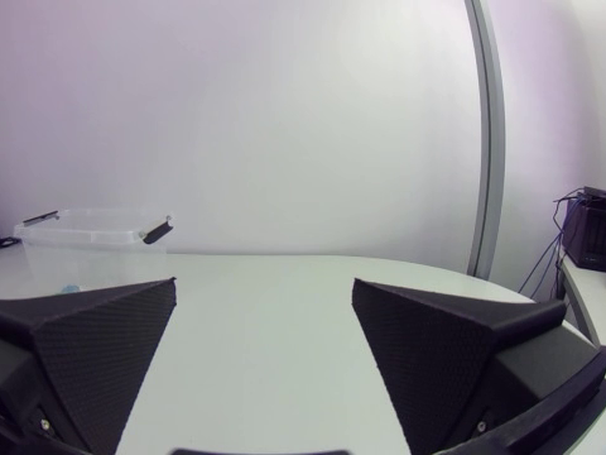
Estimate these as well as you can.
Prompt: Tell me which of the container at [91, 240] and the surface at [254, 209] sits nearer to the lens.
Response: The container at [91, 240].

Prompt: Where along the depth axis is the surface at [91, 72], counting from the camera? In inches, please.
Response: 24.3 inches.

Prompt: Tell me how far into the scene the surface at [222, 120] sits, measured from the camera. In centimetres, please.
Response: 72.1 centimetres.

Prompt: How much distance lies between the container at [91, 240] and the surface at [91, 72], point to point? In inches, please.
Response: 26.9 inches.

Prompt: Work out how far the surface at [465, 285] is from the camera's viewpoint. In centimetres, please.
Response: 60.1 centimetres.

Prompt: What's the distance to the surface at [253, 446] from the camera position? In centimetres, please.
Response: 22.5 centimetres.

